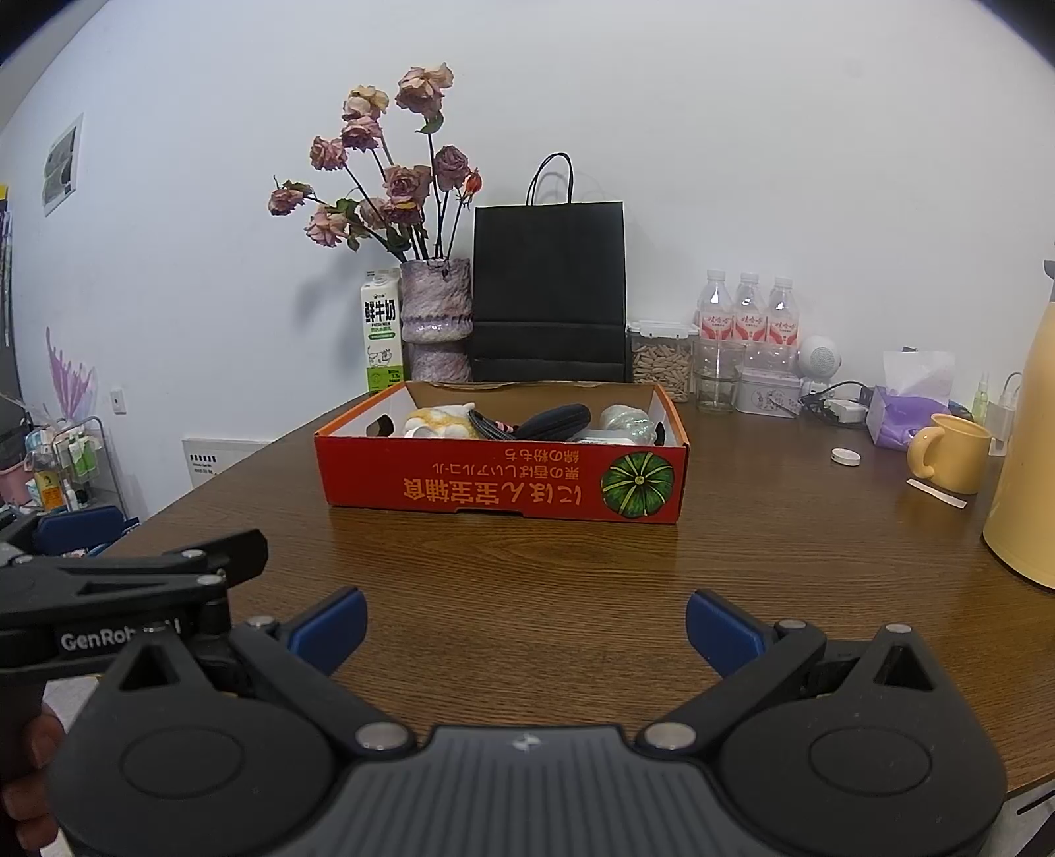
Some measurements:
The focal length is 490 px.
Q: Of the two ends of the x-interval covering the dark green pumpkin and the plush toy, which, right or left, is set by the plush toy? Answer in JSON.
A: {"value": "left"}
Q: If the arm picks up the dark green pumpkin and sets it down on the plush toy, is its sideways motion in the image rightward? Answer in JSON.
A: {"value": "no"}
